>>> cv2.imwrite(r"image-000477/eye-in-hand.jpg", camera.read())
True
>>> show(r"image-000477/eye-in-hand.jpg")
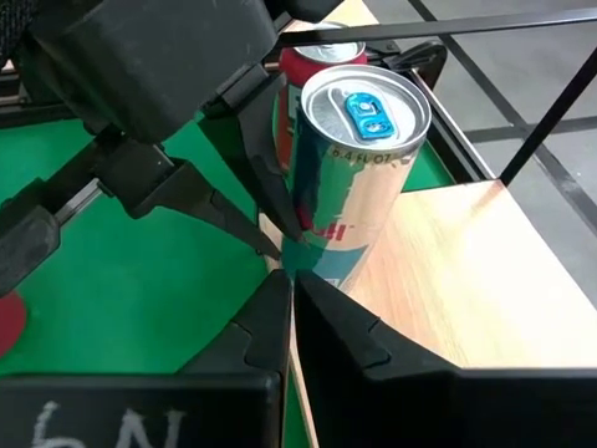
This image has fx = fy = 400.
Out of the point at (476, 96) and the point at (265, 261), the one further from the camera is the point at (476, 96).
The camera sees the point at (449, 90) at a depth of 1884 millimeters.
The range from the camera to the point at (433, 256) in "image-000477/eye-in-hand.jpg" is 285 millimeters.
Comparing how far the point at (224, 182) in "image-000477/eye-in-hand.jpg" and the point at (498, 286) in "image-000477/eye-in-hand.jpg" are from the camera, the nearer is the point at (498, 286) in "image-000477/eye-in-hand.jpg".
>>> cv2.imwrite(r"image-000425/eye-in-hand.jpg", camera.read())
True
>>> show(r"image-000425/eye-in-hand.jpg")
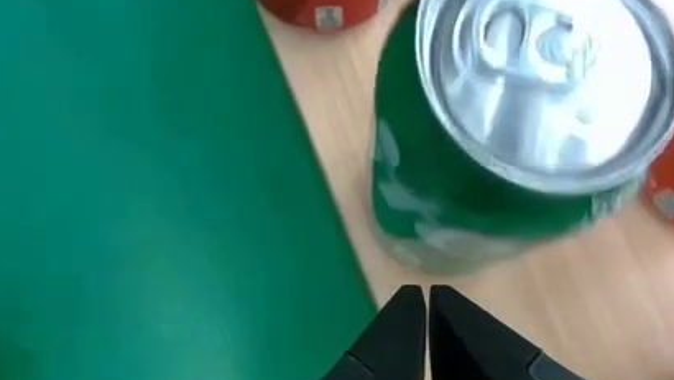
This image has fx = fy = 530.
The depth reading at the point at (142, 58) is 283 millimeters.
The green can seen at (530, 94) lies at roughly 97 millimeters from the camera.
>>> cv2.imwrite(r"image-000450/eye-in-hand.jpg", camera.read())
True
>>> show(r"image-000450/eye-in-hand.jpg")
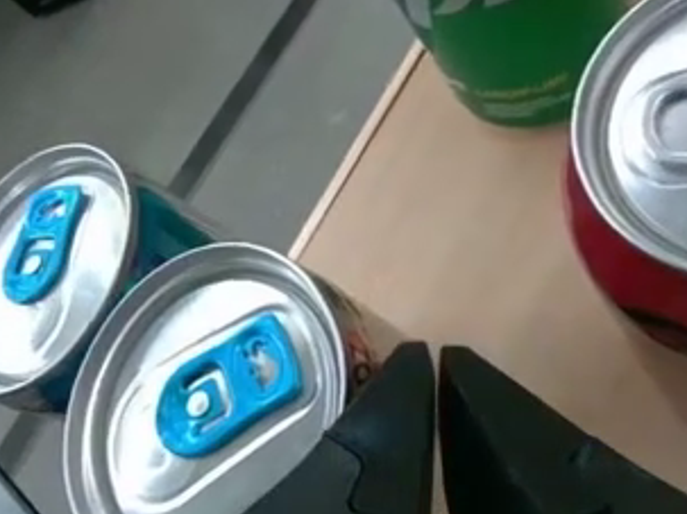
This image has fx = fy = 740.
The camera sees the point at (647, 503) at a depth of 60 millimeters.
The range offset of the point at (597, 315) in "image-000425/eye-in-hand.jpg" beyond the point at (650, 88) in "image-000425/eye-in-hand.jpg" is 108 millimeters.
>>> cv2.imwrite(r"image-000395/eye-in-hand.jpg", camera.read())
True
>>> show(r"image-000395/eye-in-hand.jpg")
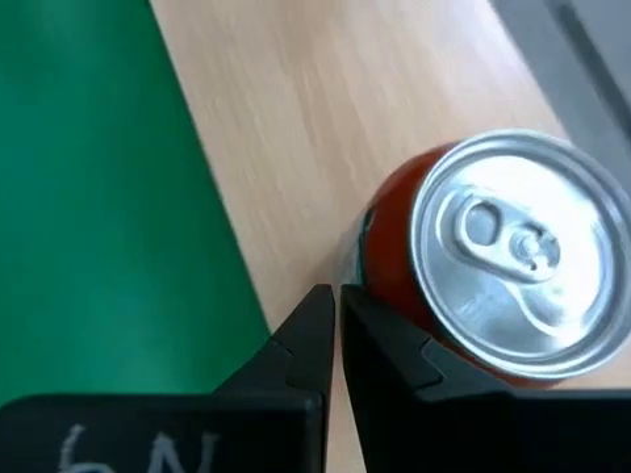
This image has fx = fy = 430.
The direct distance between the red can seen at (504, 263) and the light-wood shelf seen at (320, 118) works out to 159 millimeters.
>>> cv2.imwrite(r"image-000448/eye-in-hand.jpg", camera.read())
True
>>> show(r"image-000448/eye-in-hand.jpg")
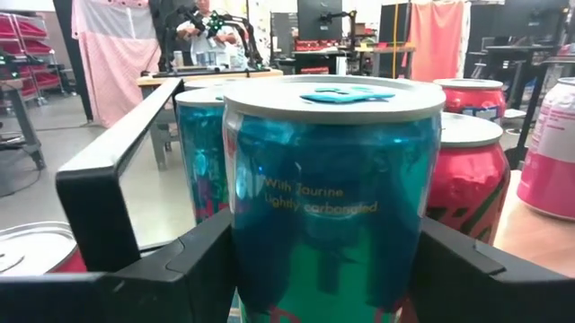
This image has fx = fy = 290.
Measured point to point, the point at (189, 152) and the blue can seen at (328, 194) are 94 millimeters apart.
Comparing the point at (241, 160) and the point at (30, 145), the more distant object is the point at (30, 145).
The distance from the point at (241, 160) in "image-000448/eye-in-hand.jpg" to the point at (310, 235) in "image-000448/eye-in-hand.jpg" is 23 millimeters.
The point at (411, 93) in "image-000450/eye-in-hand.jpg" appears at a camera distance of 285 millimeters.
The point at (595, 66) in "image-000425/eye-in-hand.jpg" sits 99 millimeters from the camera.
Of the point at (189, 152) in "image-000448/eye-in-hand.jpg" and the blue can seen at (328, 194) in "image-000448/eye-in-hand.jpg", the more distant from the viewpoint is the point at (189, 152) in "image-000448/eye-in-hand.jpg".
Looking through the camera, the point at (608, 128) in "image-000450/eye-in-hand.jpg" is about 107 millimeters away.
